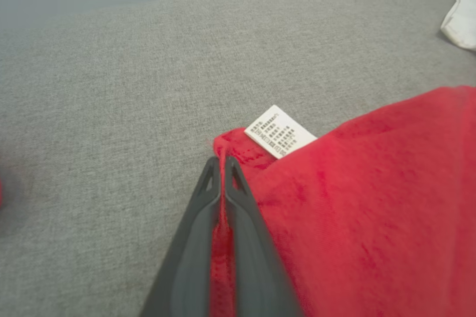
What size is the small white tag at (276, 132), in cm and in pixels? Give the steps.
True size: about 2.7 cm
Opposite edges: (258, 118), (297, 149)
Size in pixels = sqrt((297 - 258)^2 + (149 - 118)^2) = 50 px
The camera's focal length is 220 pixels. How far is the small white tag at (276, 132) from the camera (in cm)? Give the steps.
Depth = focal length * true size / size in pixels = 220 * 2.7 / 50 = 11.9 cm
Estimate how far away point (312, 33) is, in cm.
17.2
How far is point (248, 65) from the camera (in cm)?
15.1
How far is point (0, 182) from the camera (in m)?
0.100
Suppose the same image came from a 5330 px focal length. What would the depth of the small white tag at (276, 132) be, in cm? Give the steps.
Depth = focal length * true size / size in pixels = 5330 * 2.7 / 50 = 287.8 cm
